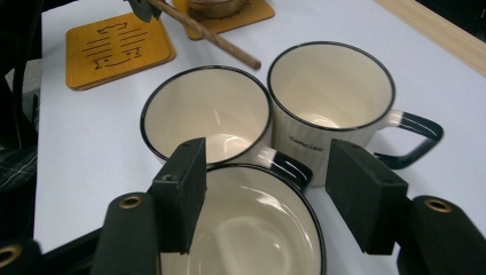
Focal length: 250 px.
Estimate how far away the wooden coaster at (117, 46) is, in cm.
34.8
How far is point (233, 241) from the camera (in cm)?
19.8
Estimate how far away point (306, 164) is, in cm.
19.0
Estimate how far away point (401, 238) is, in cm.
6.8
